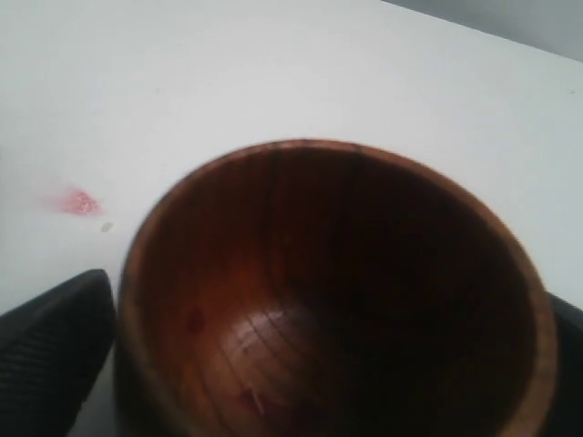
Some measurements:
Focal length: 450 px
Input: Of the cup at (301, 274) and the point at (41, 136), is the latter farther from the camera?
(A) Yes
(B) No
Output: A
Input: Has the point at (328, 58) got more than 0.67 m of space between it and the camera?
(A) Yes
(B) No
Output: B
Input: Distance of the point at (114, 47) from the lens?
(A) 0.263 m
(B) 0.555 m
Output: A
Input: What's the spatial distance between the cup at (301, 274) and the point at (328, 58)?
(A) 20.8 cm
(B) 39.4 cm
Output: A
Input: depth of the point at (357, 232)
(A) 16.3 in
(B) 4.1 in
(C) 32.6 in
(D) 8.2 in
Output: B
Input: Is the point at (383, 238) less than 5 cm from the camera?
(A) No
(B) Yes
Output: A
